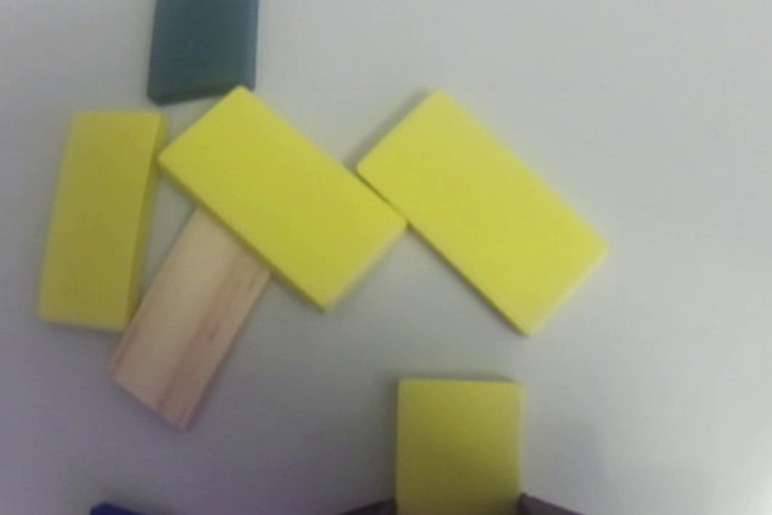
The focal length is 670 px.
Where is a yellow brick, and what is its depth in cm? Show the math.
Location: (291, 202)
Opposite edges: (241, 238), (319, 151)
Span in pixels = √((319 - 241)² + (238 - 151)²) = 117 px
Real span ≈ 2.0 cm
Distance = focal length · real span / span in pixels = 670 · 2.0 / 117 = 11.5 cm
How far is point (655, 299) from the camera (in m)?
0.118
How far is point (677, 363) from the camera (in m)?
0.118
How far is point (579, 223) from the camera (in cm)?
11.2
